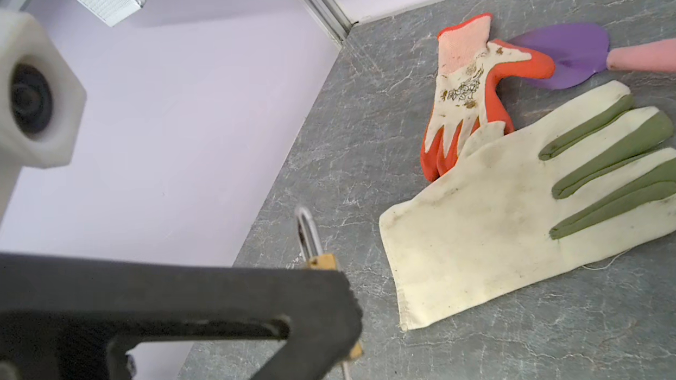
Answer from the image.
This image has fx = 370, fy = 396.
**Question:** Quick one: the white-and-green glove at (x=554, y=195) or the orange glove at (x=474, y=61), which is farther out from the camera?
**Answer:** The orange glove

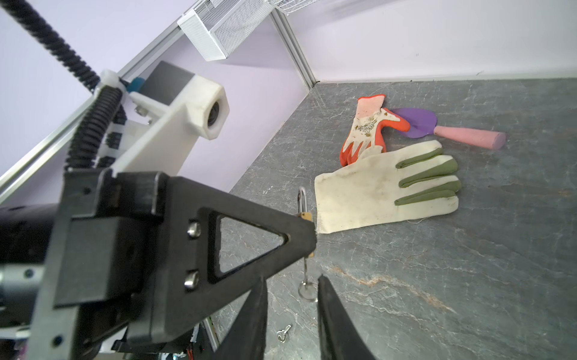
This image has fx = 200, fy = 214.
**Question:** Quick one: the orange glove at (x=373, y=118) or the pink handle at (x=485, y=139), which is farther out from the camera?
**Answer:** The orange glove

